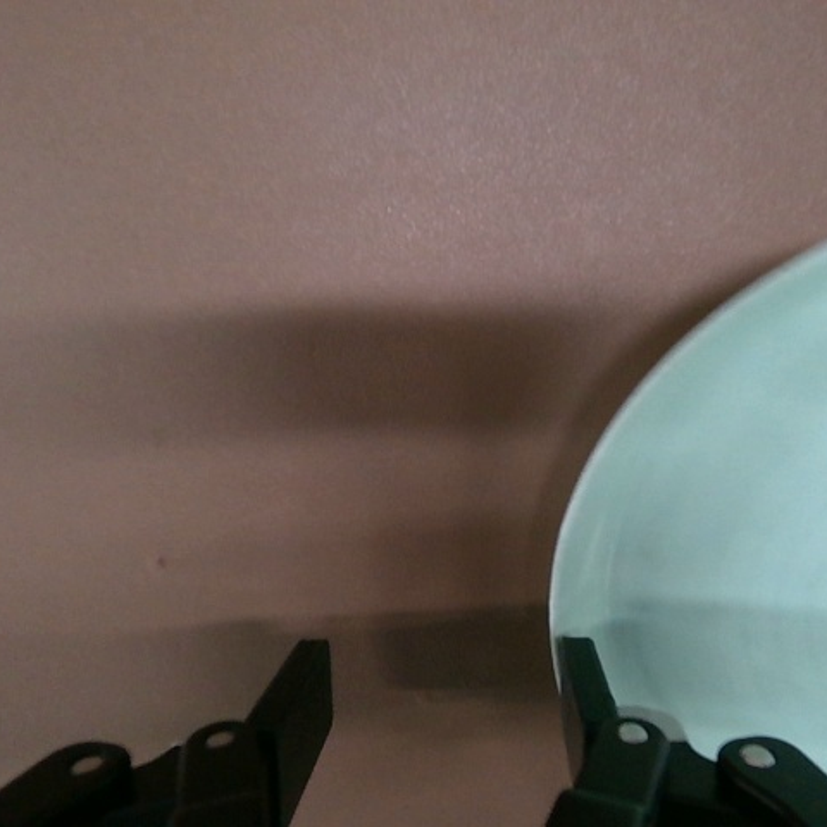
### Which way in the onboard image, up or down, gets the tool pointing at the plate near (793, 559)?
Up.

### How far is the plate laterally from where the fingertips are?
Right 8.0 cm.

